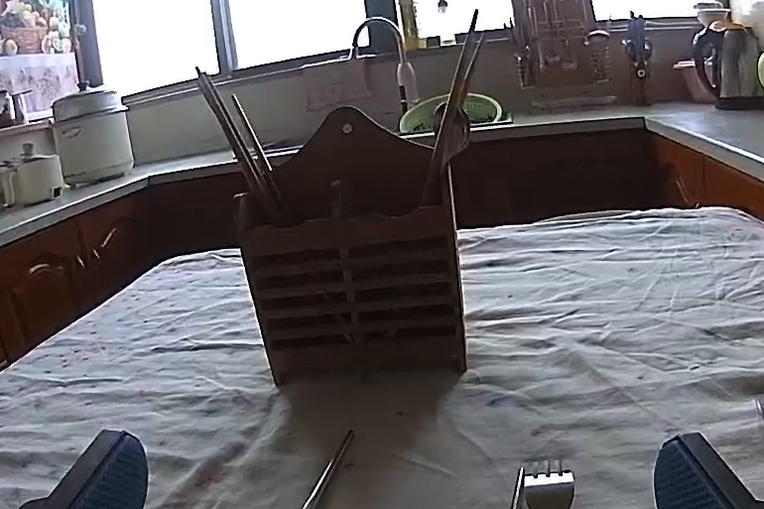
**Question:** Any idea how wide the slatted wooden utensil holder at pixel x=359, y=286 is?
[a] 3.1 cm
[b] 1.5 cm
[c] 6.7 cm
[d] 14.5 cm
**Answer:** d

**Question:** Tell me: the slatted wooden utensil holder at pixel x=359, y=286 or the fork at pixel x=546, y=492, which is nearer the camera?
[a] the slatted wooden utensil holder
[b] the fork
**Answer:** b

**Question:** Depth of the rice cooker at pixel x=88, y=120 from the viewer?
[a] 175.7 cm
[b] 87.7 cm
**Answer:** a

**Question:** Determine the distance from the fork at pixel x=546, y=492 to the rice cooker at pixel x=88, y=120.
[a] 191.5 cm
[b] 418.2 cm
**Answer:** a

